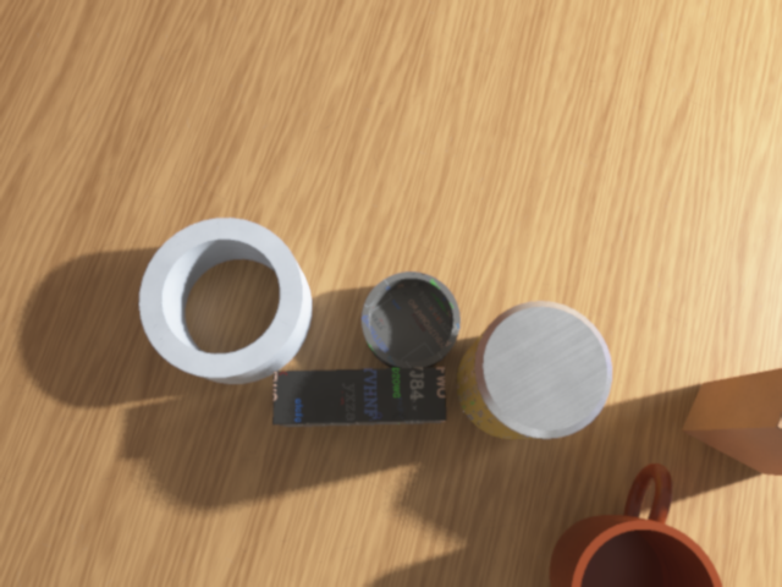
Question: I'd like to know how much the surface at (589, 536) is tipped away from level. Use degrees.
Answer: 90

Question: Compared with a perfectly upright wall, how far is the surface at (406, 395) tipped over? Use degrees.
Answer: 90

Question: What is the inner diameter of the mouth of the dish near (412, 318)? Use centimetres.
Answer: 5.7

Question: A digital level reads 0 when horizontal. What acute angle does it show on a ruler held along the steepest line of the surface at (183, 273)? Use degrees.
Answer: 90

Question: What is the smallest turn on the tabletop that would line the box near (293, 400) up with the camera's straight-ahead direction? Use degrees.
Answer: 88

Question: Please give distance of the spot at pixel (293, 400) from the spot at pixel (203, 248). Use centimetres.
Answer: 12.2

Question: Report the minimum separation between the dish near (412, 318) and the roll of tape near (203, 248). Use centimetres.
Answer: 3.8

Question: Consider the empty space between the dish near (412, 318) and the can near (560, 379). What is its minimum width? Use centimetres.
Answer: 1.0

